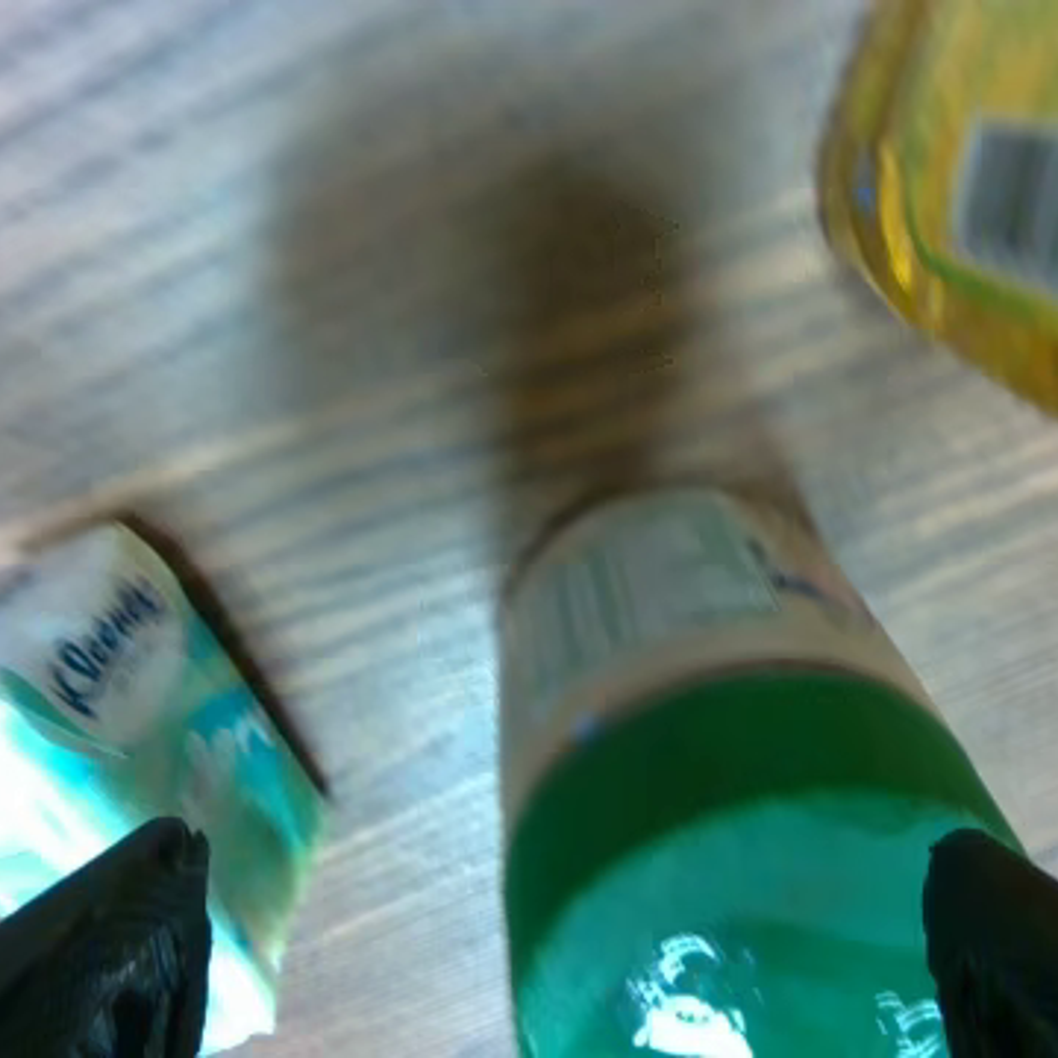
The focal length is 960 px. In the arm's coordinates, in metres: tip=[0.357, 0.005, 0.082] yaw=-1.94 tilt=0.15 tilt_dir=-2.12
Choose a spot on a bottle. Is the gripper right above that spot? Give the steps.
Bottle: pixel (739, 780)
Going straight down, the gripper lands at: (528, 505)
Error right in the image ≈ 0.018 m
Error up in the image ≈ 0.001 m
Image right, in the arm's axes = (cos(yaw), sin(yaw)) = (cos(-1.94), sin(-1.94)) = (-0.361, -0.933)
Image up, in the arm's axes = (-sin(yaw), cos(yaw)) = (0.933, -0.361)
Move = error right · image right + error up · image up = 0.018 · (-0.361, -0.933) + 0.001 · (0.933, -0.361) = (-0.006, -0.017) m
New position = tip + move = (0.357, 0.005) + (-0.006, -0.017) = (0.351, -0.012) m
Length of the move = √((-0.006)² + (-0.017)²) = 0.018 m
Lined up (within 0.02 m)? 0.018 < 0.02, so yes
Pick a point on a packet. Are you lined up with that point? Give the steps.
Packet: pixel (72, 721)
Going straight down, the gripper lands at: (528, 505)
Error right in the image ≈ -0.067 m
Error up in the image ≈ -0.008 m
Image right, in the arm's axes = (cos(yaw), sin(yaw)) = (cos(-1.94), sin(-1.94)) = (-0.361, -0.933)
Image up, in the arm's axes = (-sin(yaw), cos(yaw)) = (0.933, -0.361)
Move = error right · image right + error up · image up = -0.067 · (-0.361, -0.933) + (-0.008) · (0.933, -0.361) = (0.017, 0.065) m
New position = tip + move = (0.357, 0.005) + (0.017, 0.065) = (0.374, 0.070) m
Length of the move = √(0.017² + 0.065²) = 0.067 m
Lined up (within 0.02 m)? 0.067 ≥ 0.02, so no
